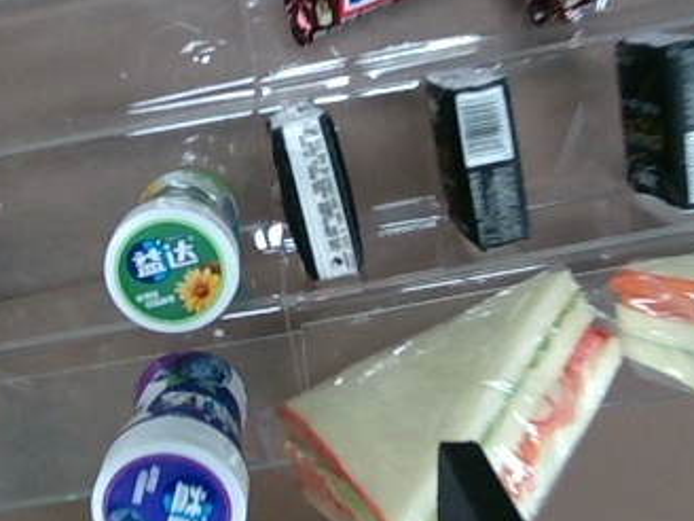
Which horizontal direction in the frame leads the small black box near x=314, y=193 to the purple gum near x=170, y=494?
left
In terms of the image's left and right, which way does the green gum near x=170, y=265 go to reach the small black box near x=314, y=193?
right
Down or up in the picture: which way must the small black box near x=314, y=193 go to end up at the purple gum near x=170, y=494?
down
Is the small black box near x=314, y=193 narrow enough to fit between the fingers when they open to 0.01 metres?
no
To reach the green gum near x=170, y=265, which vertical direction in the picture must the purple gum near x=170, y=494 travel?
up
